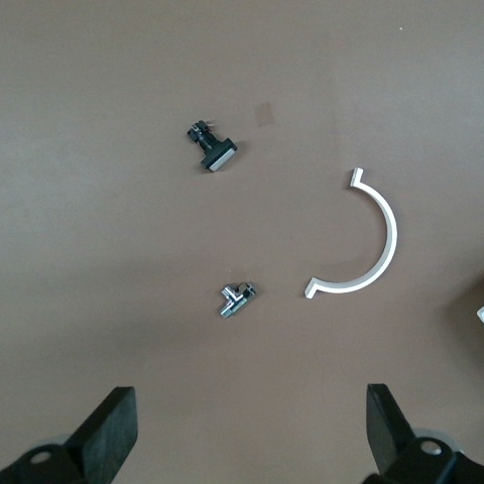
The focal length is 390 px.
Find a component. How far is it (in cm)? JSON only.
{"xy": [220, 151], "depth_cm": 51.1}
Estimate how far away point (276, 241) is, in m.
0.561
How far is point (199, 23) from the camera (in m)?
0.512
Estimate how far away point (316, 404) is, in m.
0.604
